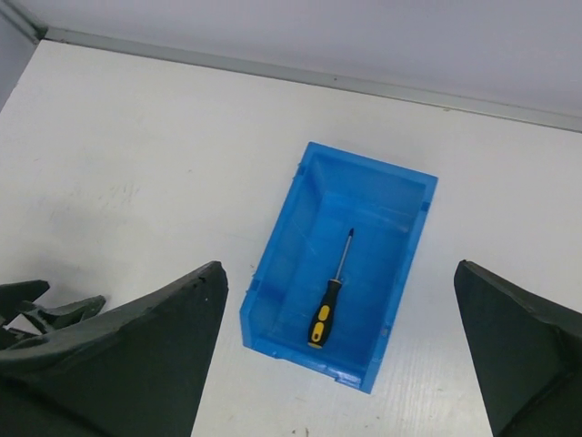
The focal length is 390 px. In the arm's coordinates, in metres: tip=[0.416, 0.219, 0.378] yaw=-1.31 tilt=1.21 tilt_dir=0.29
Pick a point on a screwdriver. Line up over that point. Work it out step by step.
Screwdriver: pixel (321, 322)
Where the gripper would land: (363, 328)
Gap right in the image ≈ -0.049 m
Gap up in the image ≈ 0.006 m
Image right, in the arm's axes = (cos(yaw), sin(yaw)) = (cos(-1.31), sin(-1.31)) = (0.258, -0.966)
Image up, in the arm's axes = (-sin(yaw), cos(yaw)) = (0.966, 0.258)
Move = gap right * image right + gap up * image up = -0.049 * (0.258, -0.966) + 0.006 * (0.966, 0.258) = (-0.007, 0.049) m
New position = tip + move = (0.416, 0.219) + (-0.007, 0.049) = (0.409, 0.268) m
Length of the move = sqrt((-0.007)^2 + 0.049^2) = 0.049 m
Lined up already (within 0.02 m)? 0.049 >= 0.02, so no
